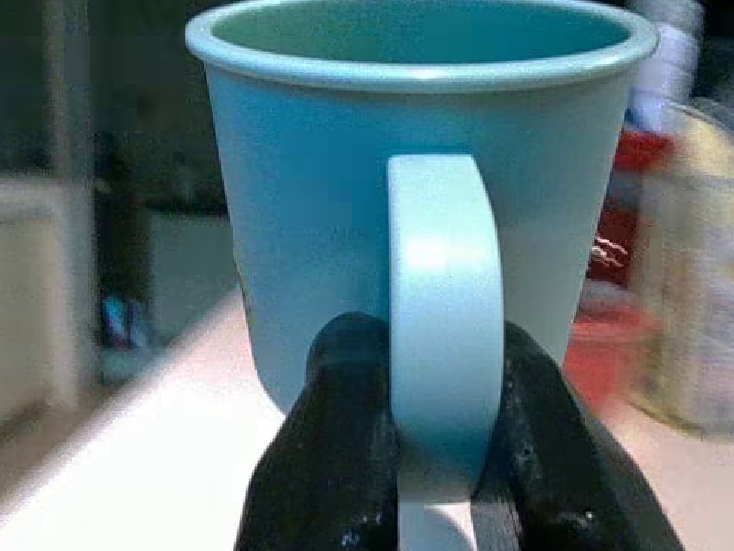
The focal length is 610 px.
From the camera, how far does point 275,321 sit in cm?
12.1

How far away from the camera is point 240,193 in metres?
0.11

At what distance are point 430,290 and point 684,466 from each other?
0.35 metres

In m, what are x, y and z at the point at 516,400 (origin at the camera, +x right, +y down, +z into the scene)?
(0.017, 0.014, 0.068)

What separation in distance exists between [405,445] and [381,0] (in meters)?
0.12

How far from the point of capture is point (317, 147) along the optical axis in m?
0.09

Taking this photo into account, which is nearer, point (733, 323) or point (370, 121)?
point (370, 121)

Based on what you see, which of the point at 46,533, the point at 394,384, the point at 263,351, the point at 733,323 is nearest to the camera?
the point at 394,384

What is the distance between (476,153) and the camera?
8.8 centimetres

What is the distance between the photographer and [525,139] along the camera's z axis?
8.9cm

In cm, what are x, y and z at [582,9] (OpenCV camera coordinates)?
(4.7, -5.8, 13.2)

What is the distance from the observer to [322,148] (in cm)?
9.0

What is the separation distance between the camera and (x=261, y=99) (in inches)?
3.65

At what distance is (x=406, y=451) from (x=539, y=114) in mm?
51

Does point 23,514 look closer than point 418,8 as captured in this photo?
No

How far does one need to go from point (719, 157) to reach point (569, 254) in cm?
35.0

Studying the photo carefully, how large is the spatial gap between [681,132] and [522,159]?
38.6 cm

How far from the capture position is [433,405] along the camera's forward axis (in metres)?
0.07

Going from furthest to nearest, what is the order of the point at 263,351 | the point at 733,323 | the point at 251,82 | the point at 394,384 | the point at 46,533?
1. the point at 733,323
2. the point at 46,533
3. the point at 263,351
4. the point at 251,82
5. the point at 394,384

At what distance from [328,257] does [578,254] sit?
0.168ft

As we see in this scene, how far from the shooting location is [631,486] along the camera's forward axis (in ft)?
0.20

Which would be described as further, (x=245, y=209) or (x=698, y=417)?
(x=698, y=417)

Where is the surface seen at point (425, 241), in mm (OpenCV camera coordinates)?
(7, -4, 72)
